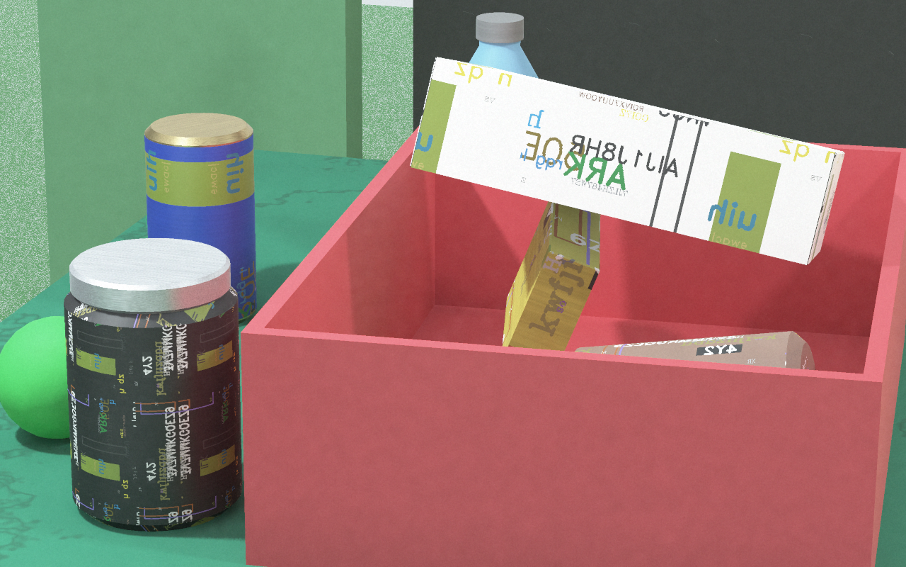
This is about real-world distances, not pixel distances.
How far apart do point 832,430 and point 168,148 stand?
0.525 metres

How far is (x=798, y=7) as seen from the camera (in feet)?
11.153

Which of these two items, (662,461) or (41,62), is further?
(41,62)

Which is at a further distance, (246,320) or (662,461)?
(246,320)

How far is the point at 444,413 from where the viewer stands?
1204mm

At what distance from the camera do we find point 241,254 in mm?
1567

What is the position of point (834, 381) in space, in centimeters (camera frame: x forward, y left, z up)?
(115.9, -17.3, -4.4)

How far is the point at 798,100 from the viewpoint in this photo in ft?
11.279

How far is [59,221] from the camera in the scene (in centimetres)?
361.7

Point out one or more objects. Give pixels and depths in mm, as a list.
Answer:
- jar (153, 383): 1257 mm
- can (205, 191): 1541 mm

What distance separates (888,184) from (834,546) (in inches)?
15.59

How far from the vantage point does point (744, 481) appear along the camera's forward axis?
1.184m

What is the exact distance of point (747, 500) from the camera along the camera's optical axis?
1.186 meters

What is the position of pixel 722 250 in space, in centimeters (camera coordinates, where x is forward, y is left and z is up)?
(156.1, -16.4, 2.0)

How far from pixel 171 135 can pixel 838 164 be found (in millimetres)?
408

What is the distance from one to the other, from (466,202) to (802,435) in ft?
1.502

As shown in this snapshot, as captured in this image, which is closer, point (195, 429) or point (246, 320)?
point (195, 429)

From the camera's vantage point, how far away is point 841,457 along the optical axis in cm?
117.0
